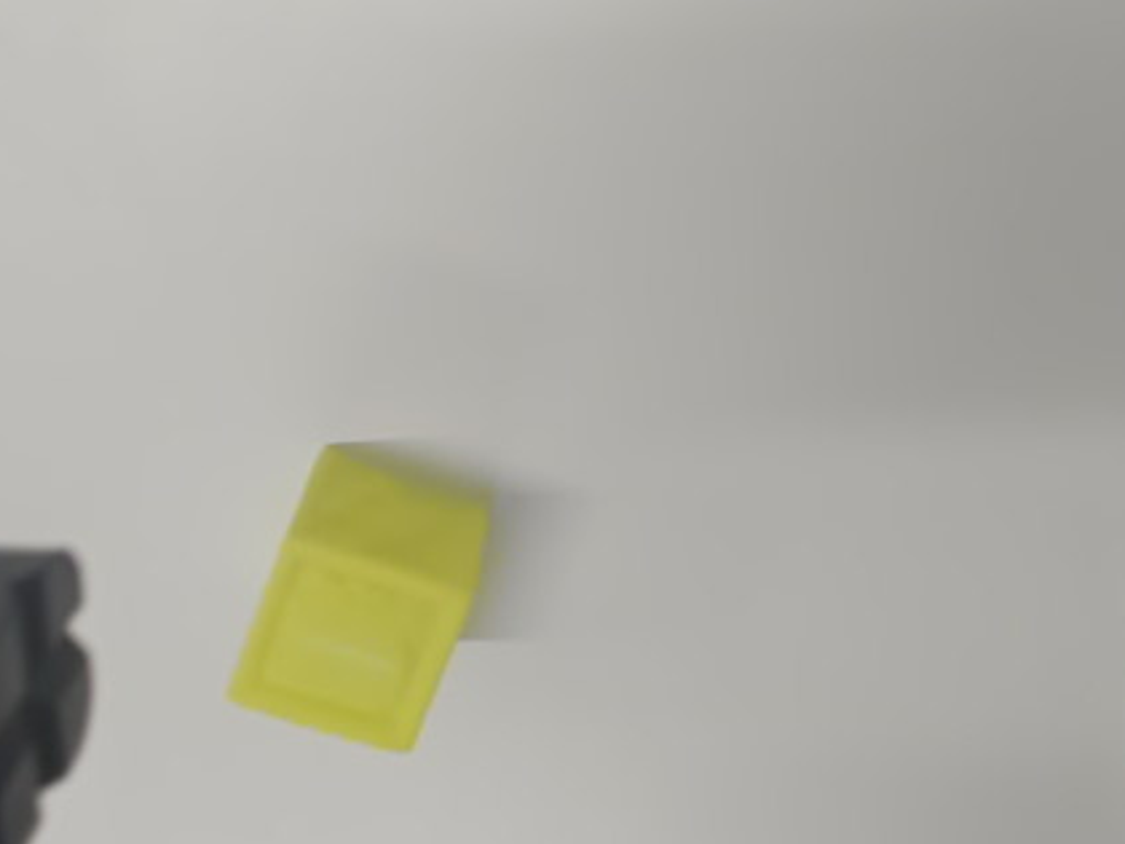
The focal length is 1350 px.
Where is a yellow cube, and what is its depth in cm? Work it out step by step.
Location: (373, 585)
Edges: (320, 727), (417, 469)
Apparent size = √((417 − 320)² + (727 − 469)²) = 276 px
Physical size ≈ 7.9 cm
Distance = focal length × physical size / apparent size = 1350 × 7.9 / 276 = 38.6 cm
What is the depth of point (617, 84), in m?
0.386
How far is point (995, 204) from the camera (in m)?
0.399
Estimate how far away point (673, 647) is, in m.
0.441
